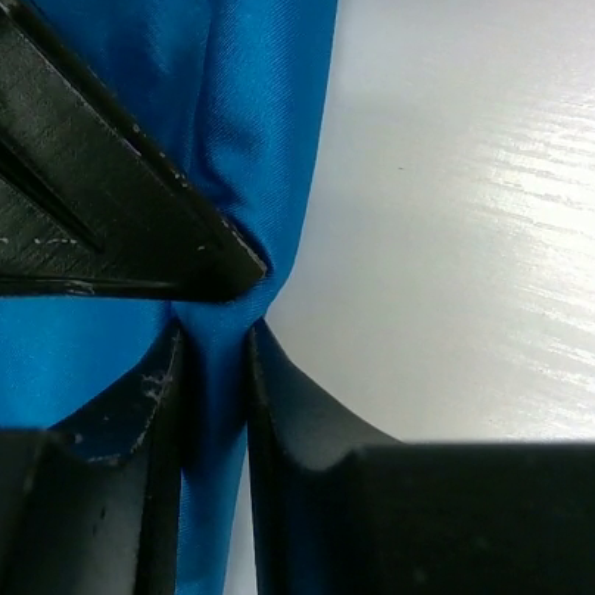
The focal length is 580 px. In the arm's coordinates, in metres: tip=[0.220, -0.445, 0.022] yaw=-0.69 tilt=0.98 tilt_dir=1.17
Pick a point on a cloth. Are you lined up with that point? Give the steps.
Cloth: pixel (198, 5)
Going straight down, the gripper lands at: (230, 325)
Gap right in the image ≈ -0.006 m
Gap up in the image ≈ 0.089 m
Image right, in the arm's axes = (cos(yaw), sin(yaw)) = (cos(-0.69), sin(-0.69)) = (0.771, -0.637)
Image up, in the arm's axes = (-sin(yaw), cos(yaw)) = (0.637, 0.771)
Move = gap right × image right + gap up × image up = -0.006 × (0.771, -0.637) + 0.089 × (0.637, 0.771) = (0.052, 0.072) m
New position = tip + move = (0.220, -0.445) + (0.052, 0.072) = (0.272, -0.373) m
Distance to move = √(0.052² + 0.072²) = 0.089 m
Lined up (within 0.02 m)? 0.089 ≥ 0.02, so no
